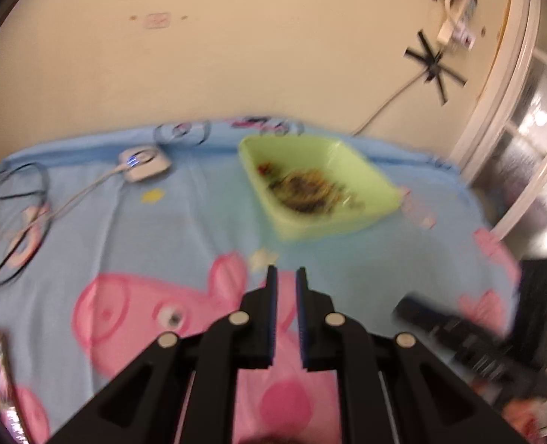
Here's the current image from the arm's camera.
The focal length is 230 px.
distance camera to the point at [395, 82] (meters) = 0.34
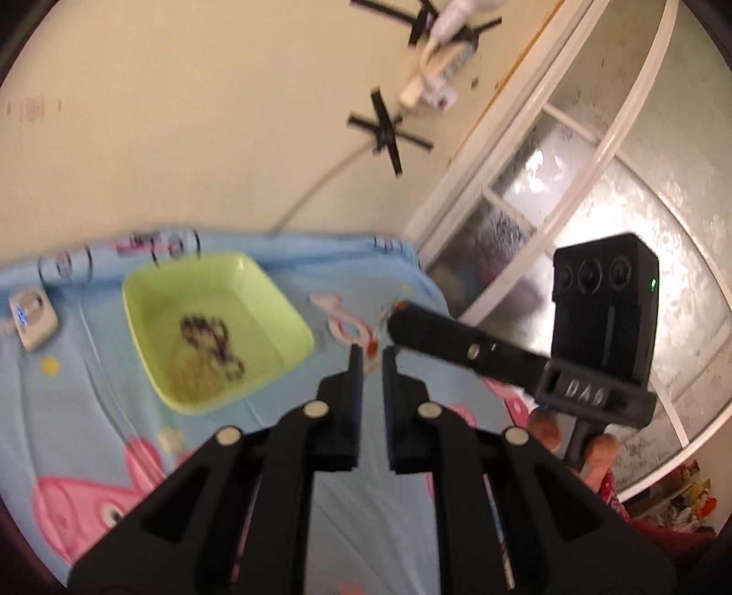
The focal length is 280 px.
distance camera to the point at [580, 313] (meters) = 0.14
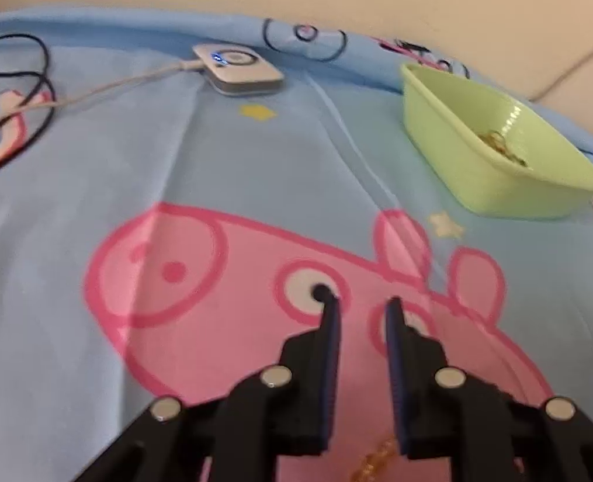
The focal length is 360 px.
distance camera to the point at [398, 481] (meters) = 0.11
